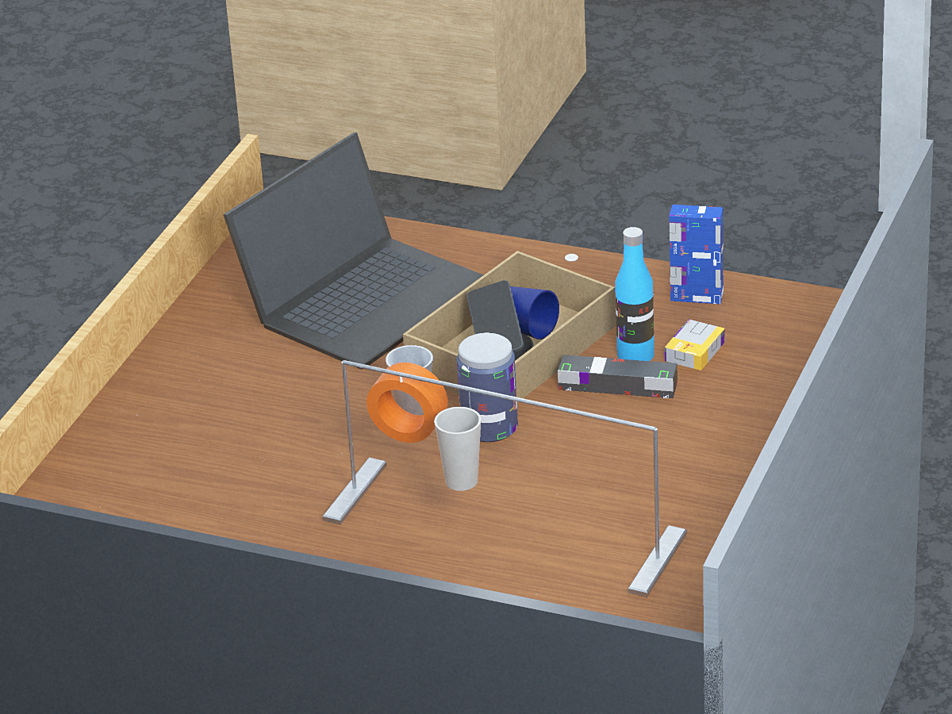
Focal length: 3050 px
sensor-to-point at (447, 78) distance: 21.7 feet
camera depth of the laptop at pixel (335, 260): 16.8 feet
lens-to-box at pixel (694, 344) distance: 16.0 feet
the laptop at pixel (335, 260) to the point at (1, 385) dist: 4.3 feet
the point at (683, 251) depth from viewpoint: 16.3 feet
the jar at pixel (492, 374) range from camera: 15.3 feet
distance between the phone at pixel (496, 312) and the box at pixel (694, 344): 1.1 feet
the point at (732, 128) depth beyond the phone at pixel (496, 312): 6.6 feet
